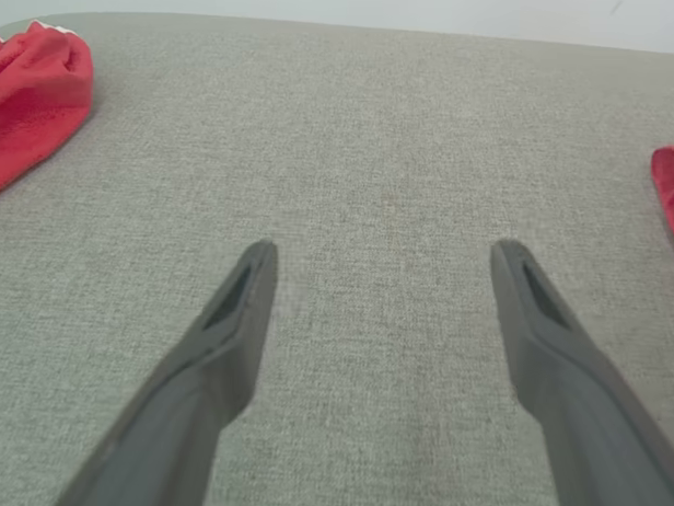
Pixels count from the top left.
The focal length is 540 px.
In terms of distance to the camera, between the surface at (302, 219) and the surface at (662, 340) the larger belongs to the surface at (302, 219).
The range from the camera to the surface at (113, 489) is 6.4 cm.
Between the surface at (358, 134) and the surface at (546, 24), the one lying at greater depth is the surface at (546, 24).
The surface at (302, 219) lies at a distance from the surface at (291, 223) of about 0.5 cm.
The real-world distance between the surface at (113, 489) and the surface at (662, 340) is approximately 19.4 cm.
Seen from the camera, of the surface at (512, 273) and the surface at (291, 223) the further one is the surface at (291, 223).
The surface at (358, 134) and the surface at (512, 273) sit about 19.6 cm from each other.
